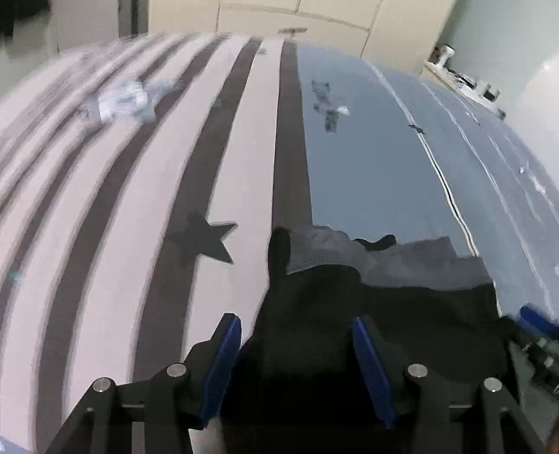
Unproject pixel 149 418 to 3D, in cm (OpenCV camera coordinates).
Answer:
(-3.6, 4.9, 5.0)

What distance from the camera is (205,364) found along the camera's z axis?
7.7cm

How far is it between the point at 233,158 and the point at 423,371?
0.822 feet

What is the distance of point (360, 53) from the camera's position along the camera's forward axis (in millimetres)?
1162

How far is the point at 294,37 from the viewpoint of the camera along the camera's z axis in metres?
1.125

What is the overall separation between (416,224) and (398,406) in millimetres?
236

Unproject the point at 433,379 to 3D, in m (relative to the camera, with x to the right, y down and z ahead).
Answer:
(0.048, 0.047, 0.063)

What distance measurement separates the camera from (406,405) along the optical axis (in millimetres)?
58

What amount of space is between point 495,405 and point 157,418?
0.096 m

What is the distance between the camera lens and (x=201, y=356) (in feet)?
0.266

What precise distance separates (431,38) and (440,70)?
20.6 centimetres

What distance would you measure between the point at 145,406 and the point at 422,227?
283mm

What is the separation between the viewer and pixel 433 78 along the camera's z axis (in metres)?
1.056

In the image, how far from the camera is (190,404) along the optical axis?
0.199 feet

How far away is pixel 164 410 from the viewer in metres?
0.054

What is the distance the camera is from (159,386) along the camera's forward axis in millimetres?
63

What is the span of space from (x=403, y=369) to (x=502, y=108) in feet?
4.681

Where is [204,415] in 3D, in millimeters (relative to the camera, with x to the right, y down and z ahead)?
(-22, 52, 59)
